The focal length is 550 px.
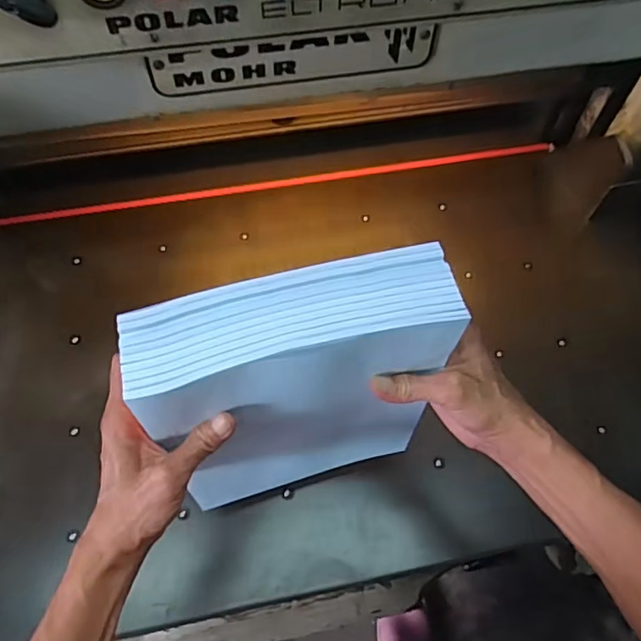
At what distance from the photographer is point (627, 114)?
727mm

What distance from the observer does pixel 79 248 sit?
759 mm

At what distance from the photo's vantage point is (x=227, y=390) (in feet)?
1.152

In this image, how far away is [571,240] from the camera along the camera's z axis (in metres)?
0.800

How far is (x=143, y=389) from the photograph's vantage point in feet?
1.053

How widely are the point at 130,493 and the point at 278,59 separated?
392 mm

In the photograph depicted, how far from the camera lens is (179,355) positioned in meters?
0.335

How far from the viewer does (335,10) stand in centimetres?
40.0

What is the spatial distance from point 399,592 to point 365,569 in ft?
0.174

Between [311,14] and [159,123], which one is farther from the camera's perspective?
[159,123]

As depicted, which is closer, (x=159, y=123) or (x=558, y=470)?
(x=558, y=470)

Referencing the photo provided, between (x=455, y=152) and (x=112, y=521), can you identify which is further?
(x=455, y=152)

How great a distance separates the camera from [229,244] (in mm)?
777

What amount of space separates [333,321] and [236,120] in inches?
17.37

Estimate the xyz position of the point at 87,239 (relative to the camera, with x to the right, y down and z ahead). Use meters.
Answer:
(-0.320, -0.111, 0.759)

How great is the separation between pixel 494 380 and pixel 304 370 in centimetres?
14.4

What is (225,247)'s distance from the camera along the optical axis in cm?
77.7

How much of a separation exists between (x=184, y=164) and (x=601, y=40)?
654 mm

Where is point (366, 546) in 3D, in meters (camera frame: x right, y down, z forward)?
(0.049, 0.242, 0.590)

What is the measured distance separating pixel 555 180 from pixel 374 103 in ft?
0.996

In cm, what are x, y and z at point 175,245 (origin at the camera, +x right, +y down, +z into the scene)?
(-20.3, -10.5, 77.2)

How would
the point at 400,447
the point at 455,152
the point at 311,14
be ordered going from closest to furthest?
the point at 311,14 < the point at 400,447 < the point at 455,152

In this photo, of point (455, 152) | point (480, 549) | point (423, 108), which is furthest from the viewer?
point (455, 152)
